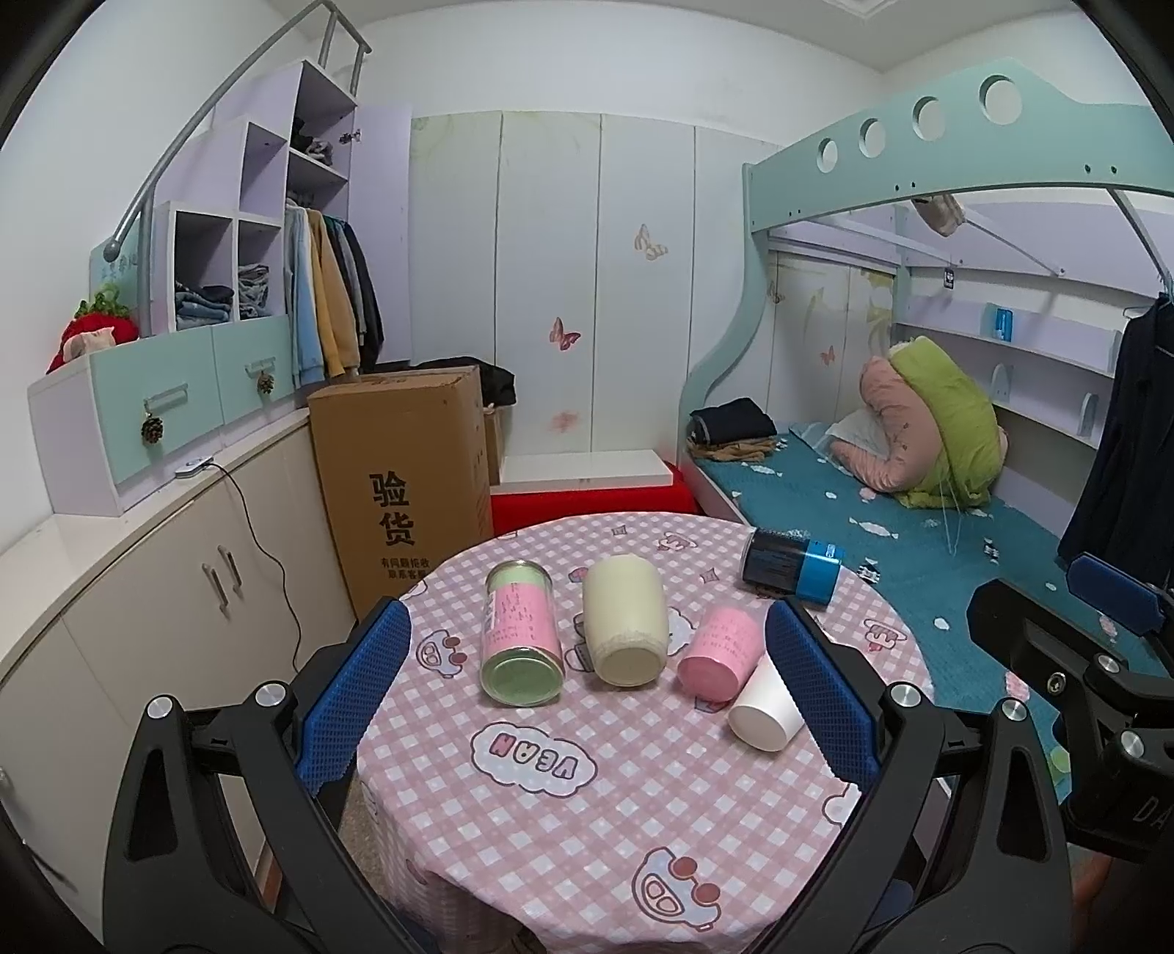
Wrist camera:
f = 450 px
Depth-wise, of the cardboard box and the pink cup at pixel [722, 650], the nearer is the pink cup.
A string stretched from the pink cup at pixel [722, 650] to the white paper cup at pixel [767, 708] would measure 2.6 inches.
In the real scene, the dark blue cup at pixel [791, 567] and the pink checked cloth at pixel [587, 807] are separated by 12.5 inches, point to point.
Of the two, the pink checked cloth and the cream cup at pixel [624, 618], the farther is the cream cup.
Looking at the dark blue cup at pixel [791, 567] and the white paper cup at pixel [767, 708], the camera sits closer to the white paper cup.
The distance from the camera to the green-and-pink can is 12.7 inches.
